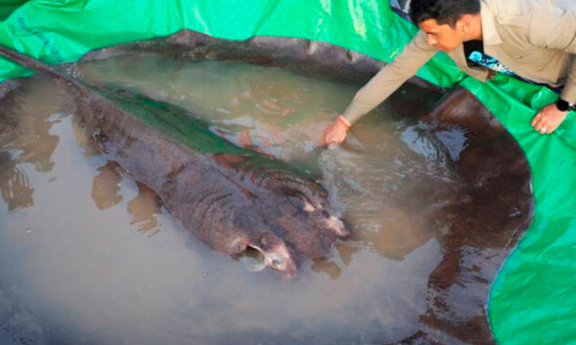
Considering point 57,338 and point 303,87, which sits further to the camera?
point 303,87

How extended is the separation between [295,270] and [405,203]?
1105 mm

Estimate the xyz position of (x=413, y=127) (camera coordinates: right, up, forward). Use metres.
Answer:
(1.24, 0.44, 4.37)

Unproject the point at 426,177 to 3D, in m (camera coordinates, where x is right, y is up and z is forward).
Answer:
(1.23, -0.04, 3.89)

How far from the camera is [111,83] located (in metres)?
4.88

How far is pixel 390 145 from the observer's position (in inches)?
168

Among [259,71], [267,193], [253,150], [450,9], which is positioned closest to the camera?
[450,9]

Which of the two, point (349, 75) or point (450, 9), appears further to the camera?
point (349, 75)

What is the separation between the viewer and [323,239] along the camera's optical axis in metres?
3.36

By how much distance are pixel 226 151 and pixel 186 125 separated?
2.10 feet

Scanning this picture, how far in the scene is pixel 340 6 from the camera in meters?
4.91

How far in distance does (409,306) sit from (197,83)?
10.8 ft

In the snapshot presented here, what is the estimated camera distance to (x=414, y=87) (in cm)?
467

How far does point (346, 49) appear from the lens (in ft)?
16.2

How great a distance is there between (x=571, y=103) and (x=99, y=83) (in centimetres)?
460

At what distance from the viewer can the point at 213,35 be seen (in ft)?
17.2

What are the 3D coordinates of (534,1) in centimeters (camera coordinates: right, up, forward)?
(188, 131, 335)

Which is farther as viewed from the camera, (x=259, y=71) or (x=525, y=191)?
(x=259, y=71)

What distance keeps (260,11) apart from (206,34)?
0.70 m

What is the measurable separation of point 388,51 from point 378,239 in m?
2.32

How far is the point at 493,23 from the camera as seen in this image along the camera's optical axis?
3.39 meters

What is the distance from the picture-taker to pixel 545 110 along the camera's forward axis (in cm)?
378

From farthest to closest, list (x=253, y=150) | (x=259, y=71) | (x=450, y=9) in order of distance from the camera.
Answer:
(x=259, y=71), (x=253, y=150), (x=450, y=9)
